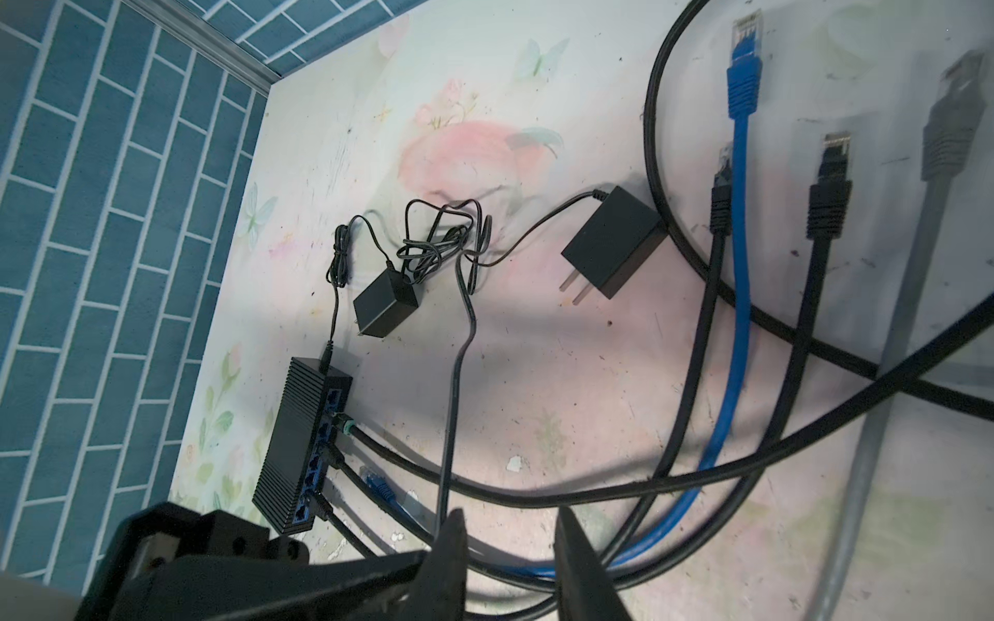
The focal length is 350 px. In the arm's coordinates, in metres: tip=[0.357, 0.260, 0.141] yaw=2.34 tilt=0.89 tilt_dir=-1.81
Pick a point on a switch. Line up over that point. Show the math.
Switch: at (293, 430)
Spot straight below the gripper: (627, 471)
Error right in the image ≈ -0.299 m
Error up in the image ≈ 0.021 m
Image right, in the arm's axes = (cos(yaw), sin(yaw)) = (cos(2.34), sin(2.34)) = (-0.696, 0.718)
Image up, in the arm's axes = (-sin(yaw), cos(yaw)) = (-0.718, -0.696)
Move = error right × image right + error up × image up = -0.299 × (-0.696, 0.718) + 0.021 × (-0.718, -0.696) = (0.193, -0.229) m
New position = tip + move = (0.357, 0.260) + (0.193, -0.229) = (0.550, 0.031) m
Distance to move = √(0.193² + (-0.229)²) = 0.299 m
Lined up already (within 0.02 m)? 0.299 ≥ 0.02, so no
